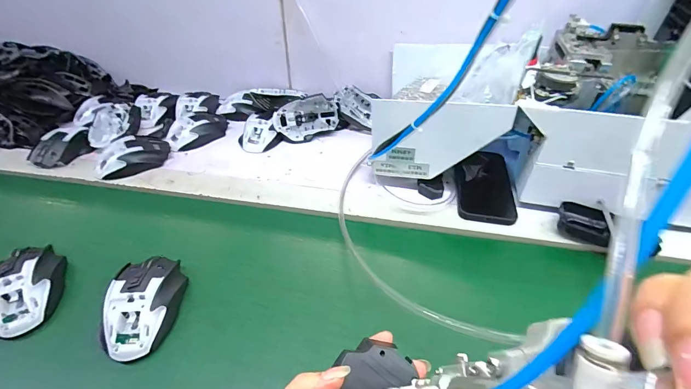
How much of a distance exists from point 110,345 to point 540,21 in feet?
2.245

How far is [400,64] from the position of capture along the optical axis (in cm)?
61.9

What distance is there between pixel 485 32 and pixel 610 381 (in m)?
0.255

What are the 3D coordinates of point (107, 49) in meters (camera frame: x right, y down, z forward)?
(-0.723, -0.441, 1.069)

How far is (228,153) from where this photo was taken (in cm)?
61.0

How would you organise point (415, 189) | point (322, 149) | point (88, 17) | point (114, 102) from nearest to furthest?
1. point (415, 189)
2. point (322, 149)
3. point (114, 102)
4. point (88, 17)

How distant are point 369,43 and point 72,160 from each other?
55.1cm

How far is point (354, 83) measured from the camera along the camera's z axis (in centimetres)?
66.8

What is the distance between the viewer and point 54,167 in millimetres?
578

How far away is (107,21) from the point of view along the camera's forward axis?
1.050 metres

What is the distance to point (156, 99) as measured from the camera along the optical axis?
2.293 ft

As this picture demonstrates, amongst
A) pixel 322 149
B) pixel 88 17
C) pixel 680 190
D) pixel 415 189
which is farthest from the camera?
pixel 88 17

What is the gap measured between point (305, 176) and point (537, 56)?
387mm

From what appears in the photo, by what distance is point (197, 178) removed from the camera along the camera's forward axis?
56.1cm

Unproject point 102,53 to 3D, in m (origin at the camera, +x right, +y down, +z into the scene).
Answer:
(-0.735, -0.426, 1.063)

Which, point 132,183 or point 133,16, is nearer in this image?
point 132,183

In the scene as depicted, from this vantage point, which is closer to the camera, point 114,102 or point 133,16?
point 114,102

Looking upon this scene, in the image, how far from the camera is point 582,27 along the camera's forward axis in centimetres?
48.0

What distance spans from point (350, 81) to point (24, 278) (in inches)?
21.67

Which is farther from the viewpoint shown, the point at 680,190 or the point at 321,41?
the point at 321,41

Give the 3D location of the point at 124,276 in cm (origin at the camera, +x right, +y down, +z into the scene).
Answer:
(-24.5, 9.1, 39.0)

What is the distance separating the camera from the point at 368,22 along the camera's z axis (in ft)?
2.020

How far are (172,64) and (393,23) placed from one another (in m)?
0.892
